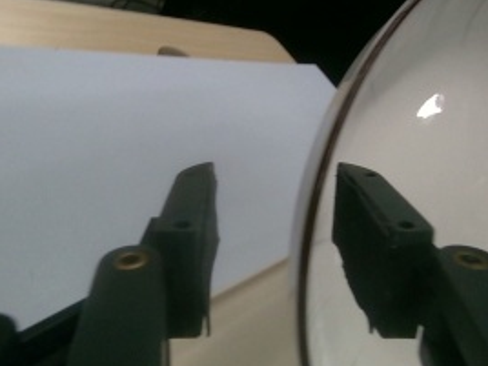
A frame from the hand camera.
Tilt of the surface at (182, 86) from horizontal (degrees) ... 4
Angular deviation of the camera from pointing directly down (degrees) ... 54
